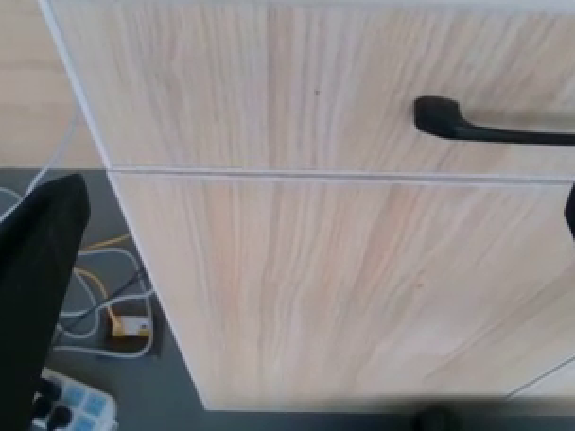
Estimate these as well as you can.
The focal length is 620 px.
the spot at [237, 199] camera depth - 37.1 centimeters.
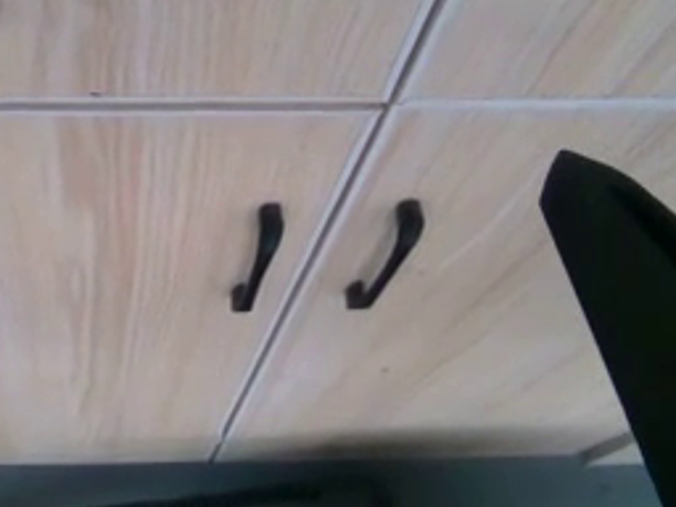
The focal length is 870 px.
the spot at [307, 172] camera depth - 41.7 centimeters.
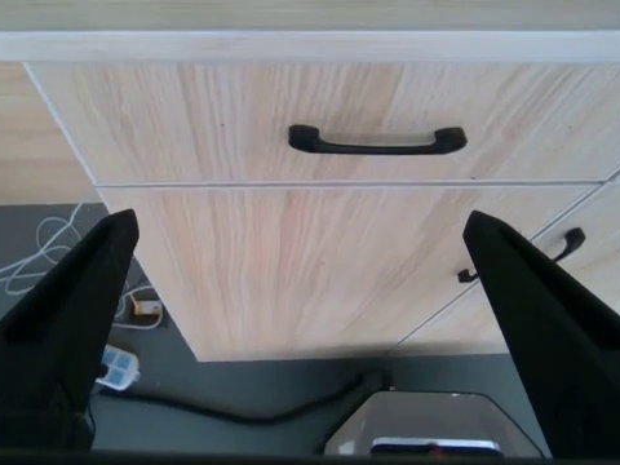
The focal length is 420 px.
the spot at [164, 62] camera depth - 24.1 centimeters.
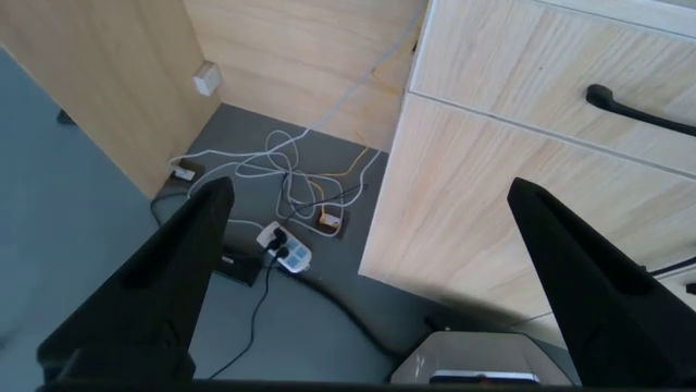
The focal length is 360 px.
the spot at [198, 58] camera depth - 104.1 centimeters.
